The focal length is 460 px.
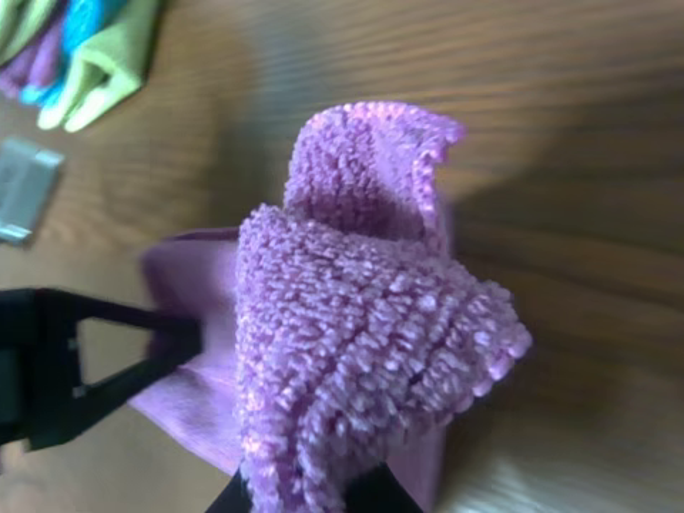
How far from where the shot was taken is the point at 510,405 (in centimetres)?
15.0

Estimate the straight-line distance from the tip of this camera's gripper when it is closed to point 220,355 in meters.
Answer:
0.145

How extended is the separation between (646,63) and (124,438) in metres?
0.314

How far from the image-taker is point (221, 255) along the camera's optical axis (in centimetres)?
22.3

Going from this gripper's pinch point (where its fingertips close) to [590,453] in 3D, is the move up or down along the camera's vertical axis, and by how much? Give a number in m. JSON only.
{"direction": "down", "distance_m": 0.021}

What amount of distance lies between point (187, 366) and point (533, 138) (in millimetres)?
191

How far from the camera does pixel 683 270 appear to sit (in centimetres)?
13.1

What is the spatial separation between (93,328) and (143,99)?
0.603 ft

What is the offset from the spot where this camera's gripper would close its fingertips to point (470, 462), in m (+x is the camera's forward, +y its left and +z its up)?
(0.059, -0.050, -0.033)

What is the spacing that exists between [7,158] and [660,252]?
233 millimetres

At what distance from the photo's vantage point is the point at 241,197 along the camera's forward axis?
0.254 m

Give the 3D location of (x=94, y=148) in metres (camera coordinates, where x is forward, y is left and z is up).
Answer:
(0.395, 0.221, 0.096)

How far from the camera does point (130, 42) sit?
0.347m

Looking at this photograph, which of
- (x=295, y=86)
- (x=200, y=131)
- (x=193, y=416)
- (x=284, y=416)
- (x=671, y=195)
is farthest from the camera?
(x=200, y=131)

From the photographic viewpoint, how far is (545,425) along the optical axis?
0.470ft

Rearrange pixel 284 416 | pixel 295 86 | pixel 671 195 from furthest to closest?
pixel 295 86 → pixel 671 195 → pixel 284 416

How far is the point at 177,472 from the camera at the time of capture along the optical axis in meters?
0.241

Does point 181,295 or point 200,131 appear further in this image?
point 200,131

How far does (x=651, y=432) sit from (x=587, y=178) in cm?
7.4

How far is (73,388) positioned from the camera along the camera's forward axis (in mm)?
184

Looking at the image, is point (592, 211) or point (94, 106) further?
point (94, 106)

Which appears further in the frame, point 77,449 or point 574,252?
point 77,449

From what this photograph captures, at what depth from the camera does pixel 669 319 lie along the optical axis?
13.1cm

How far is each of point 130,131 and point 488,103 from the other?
0.955 feet

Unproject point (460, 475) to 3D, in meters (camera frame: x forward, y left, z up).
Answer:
(0.155, -0.039, -0.072)

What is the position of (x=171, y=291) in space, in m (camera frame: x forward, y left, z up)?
(0.237, 0.090, -0.018)

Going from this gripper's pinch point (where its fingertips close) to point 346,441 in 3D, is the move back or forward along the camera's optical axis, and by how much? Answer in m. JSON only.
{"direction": "back", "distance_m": 0.028}
